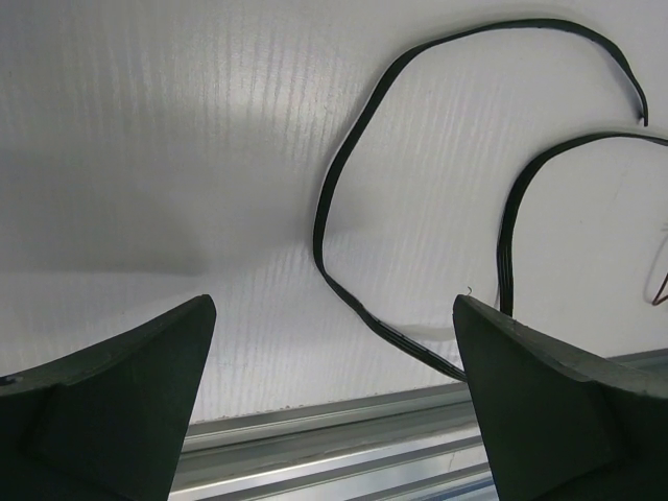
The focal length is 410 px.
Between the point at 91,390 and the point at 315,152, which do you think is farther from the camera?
the point at 315,152

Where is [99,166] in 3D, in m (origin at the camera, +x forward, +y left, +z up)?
(0.134, 0.073, 0.032)

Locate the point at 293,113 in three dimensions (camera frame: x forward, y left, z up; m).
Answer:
(0.149, 0.010, 0.055)

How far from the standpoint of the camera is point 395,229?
0.608 ft

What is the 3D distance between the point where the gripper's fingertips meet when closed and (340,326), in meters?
0.050

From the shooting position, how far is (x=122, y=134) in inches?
5.23

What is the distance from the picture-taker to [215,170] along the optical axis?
14.8 centimetres

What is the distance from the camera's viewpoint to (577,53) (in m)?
0.181

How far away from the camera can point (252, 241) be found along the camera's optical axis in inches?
6.44

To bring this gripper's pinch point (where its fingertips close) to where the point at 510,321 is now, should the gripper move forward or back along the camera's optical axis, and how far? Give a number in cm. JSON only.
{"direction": "back", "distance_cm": 3.9}

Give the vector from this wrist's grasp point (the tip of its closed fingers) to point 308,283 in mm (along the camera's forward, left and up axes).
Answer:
(31, 4, 9)

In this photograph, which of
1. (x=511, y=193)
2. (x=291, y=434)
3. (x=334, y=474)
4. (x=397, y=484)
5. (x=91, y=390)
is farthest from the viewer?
(x=397, y=484)

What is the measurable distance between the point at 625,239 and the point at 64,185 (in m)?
0.293

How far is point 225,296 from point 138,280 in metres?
0.034

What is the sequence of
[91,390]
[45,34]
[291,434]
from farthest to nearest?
1. [291,434]
2. [45,34]
3. [91,390]

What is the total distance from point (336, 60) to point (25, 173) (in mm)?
109

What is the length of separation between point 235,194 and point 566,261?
7.69 inches

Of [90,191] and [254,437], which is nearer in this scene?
[90,191]

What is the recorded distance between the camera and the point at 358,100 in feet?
0.511

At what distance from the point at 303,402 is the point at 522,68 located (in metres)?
0.187

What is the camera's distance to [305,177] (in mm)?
161

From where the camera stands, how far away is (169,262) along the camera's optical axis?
6.11 inches

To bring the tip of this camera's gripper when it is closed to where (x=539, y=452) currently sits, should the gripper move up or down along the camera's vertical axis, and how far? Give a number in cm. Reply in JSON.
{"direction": "down", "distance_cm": 2.3}

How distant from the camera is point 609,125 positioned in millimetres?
204

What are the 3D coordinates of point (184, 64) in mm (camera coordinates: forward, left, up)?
(131, 44, 65)

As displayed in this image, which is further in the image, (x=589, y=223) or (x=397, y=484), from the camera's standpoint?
(x=397, y=484)

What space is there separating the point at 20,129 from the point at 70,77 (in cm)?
2.2
